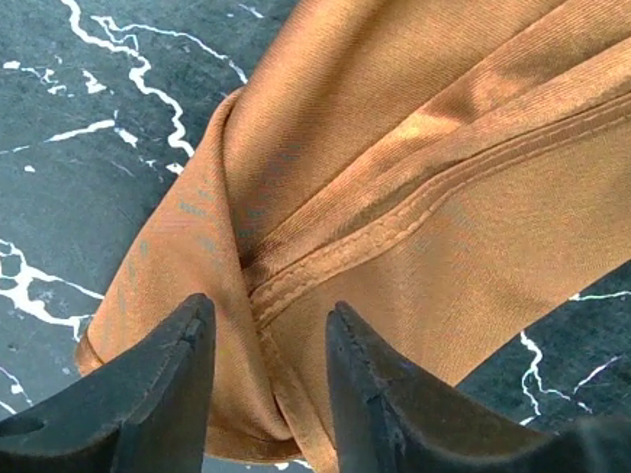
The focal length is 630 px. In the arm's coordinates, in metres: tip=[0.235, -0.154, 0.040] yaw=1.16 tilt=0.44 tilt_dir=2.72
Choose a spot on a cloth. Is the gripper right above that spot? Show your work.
Cloth: at (572, 51)
Where the gripper would land: (267, 279)
Offset right in the image ≈ 0.066 m
Offset up in the image ≈ 0.058 m
Image right, in the arm's axes = (cos(yaw), sin(yaw)) = (cos(1.16), sin(1.16)) = (0.399, 0.917)
Image up, in the arm's axes = (-sin(yaw), cos(yaw)) = (-0.917, 0.399)
Move = offset right × image right + offset up × image up = 0.066 × (0.399, 0.917) + 0.058 × (-0.917, 0.399) = (-0.027, 0.084) m
New position = tip + move = (0.235, -0.154) + (-0.027, 0.084) = (0.208, -0.070) m
Length of the move = √((-0.027)² + 0.084²) = 0.088 m
Lined up (within 0.02 m)? 0.088 ≥ 0.02, so no
